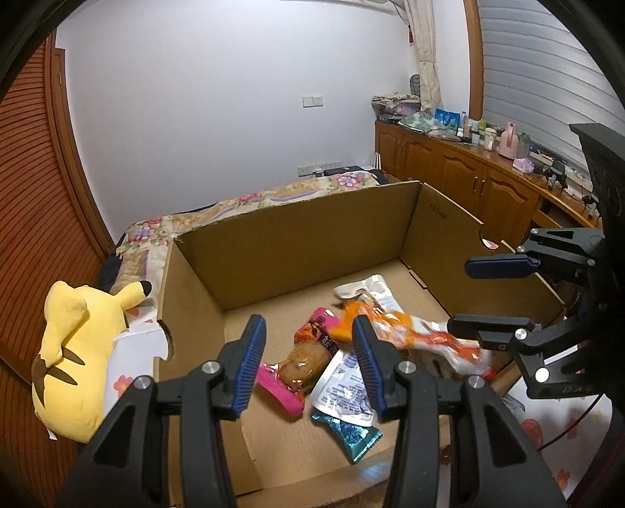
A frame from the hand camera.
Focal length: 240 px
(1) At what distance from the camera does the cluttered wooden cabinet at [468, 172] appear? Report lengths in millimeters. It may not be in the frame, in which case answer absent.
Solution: About 1169 mm.
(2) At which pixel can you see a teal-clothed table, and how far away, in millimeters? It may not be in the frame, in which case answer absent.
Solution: absent
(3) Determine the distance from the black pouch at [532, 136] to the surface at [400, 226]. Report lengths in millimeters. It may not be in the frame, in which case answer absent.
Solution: absent
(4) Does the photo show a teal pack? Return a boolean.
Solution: True
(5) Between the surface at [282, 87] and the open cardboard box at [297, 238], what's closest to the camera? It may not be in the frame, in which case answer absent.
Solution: The open cardboard box at [297, 238].
